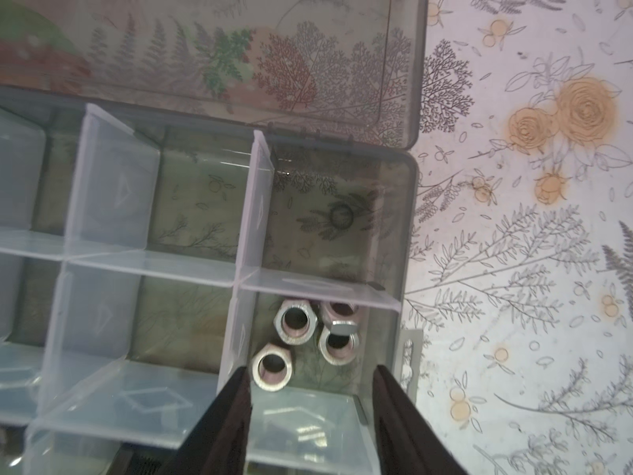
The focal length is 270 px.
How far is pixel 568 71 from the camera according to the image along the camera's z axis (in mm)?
183

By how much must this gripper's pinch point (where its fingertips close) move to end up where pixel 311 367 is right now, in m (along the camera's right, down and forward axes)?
(-0.002, 0.027, 0.073)

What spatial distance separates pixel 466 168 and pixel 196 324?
20.0cm

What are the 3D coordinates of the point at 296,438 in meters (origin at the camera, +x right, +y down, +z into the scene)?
(-0.009, 0.086, 0.124)

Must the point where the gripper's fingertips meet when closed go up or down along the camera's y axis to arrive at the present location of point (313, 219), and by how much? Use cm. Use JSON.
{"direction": "up", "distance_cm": 6.0}

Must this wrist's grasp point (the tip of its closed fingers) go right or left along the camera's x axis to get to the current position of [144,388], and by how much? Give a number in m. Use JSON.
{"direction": "left", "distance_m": 0.090}

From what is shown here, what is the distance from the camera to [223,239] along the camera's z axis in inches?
6.69

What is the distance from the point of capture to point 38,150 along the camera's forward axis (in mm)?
162

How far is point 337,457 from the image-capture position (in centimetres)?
11.8

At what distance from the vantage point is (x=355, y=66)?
176 millimetres

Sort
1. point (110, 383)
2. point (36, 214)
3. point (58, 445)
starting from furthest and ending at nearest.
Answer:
1. point (36, 214)
2. point (110, 383)
3. point (58, 445)

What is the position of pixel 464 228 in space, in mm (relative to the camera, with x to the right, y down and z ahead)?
(98, -5, 178)

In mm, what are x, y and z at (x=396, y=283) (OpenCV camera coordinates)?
(38, 20, 127)

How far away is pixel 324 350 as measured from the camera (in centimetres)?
15.6

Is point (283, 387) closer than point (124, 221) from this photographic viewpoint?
No

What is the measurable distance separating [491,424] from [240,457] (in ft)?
0.56

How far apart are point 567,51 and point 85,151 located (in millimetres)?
293

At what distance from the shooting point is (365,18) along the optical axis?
177 mm

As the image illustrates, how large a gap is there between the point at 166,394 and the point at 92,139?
0.12 m

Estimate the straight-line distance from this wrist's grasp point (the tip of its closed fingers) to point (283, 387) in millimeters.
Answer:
80

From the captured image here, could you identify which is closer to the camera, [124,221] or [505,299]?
[124,221]

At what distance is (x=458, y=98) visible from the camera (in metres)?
0.18

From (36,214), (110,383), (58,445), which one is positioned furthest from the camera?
(36,214)

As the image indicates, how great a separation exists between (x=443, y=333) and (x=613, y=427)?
12.3 cm

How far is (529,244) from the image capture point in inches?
7.04

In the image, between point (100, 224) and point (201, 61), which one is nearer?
point (100, 224)

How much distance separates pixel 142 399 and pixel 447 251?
0.625 feet
